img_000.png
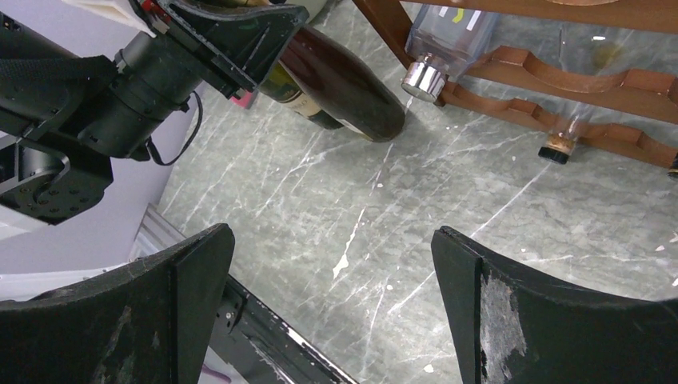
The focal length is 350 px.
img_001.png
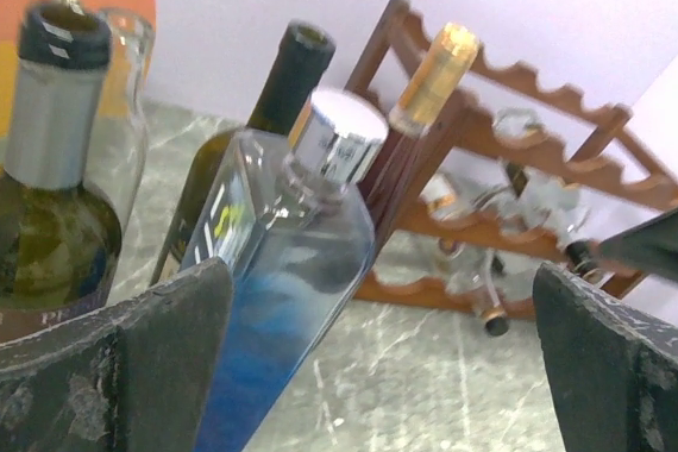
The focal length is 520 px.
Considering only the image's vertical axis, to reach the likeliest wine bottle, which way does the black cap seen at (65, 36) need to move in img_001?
Down
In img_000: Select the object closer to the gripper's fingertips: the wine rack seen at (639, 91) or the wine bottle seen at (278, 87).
The wine rack
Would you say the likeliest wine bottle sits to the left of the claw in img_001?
Yes
